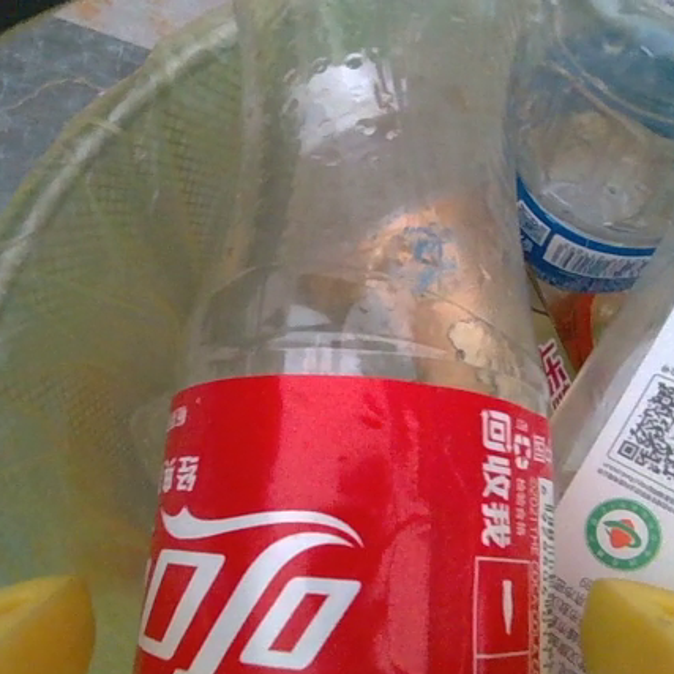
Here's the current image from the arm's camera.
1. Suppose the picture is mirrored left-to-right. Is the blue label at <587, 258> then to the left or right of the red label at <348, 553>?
Left.
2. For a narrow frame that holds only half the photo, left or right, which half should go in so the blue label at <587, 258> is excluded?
Left.
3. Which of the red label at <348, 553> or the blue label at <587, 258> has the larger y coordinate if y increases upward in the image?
The blue label.
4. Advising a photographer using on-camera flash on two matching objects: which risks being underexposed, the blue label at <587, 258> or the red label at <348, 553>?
The blue label.
